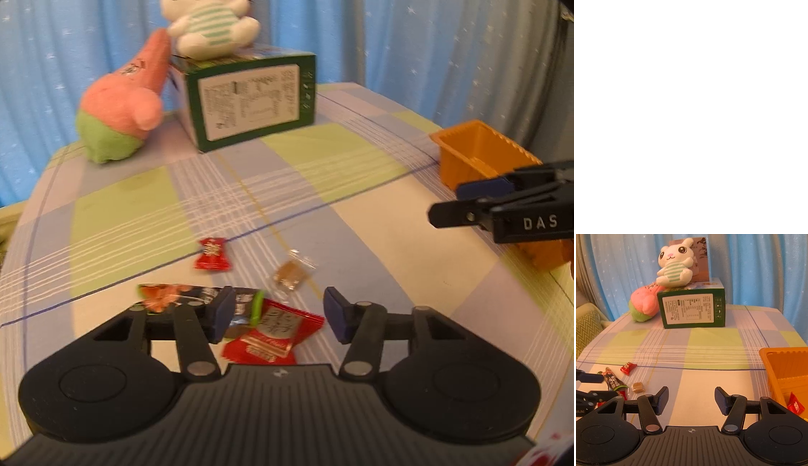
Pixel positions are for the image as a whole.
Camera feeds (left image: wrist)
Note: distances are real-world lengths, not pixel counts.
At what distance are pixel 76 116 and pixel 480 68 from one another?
1.256 meters

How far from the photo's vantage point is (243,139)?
393 millimetres

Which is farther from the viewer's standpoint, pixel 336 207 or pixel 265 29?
pixel 265 29

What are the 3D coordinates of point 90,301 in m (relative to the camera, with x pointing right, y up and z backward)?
(-0.183, -0.072, -0.206)

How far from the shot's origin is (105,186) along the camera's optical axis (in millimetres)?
327

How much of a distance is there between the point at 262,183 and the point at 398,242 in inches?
6.77

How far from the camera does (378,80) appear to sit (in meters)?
0.751

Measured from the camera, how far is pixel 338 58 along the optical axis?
25.32 inches

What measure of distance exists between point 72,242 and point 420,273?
0.389 metres

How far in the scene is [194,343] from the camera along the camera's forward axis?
0.235 ft

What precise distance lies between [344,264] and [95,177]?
0.385m

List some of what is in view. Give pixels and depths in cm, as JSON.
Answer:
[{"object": "small red candy", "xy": [211, 254], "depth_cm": 23.2}, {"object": "red packet", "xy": [276, 333], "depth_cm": 16.1}]

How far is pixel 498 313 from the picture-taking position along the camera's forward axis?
19.2cm

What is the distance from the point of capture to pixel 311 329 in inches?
7.56

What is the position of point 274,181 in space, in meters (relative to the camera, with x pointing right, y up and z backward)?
(-0.006, 0.056, -0.327)

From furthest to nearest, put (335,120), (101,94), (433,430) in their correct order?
(335,120) → (101,94) → (433,430)

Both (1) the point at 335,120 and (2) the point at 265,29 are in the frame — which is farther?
(2) the point at 265,29

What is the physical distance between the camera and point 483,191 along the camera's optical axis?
184 millimetres
